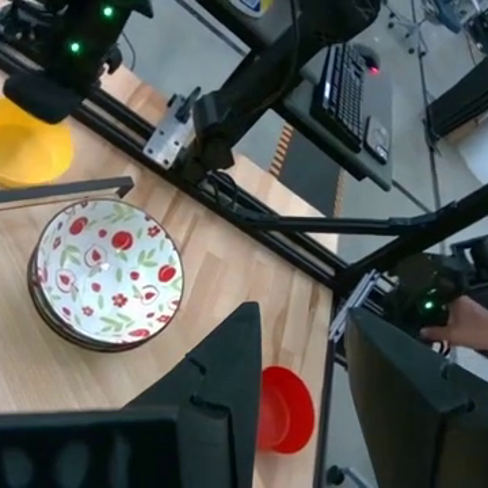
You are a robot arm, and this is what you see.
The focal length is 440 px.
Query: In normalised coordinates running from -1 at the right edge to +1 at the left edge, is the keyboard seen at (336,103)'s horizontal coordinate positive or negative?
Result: negative
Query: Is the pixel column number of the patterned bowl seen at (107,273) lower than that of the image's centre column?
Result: yes
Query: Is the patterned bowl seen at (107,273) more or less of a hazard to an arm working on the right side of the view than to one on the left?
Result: less
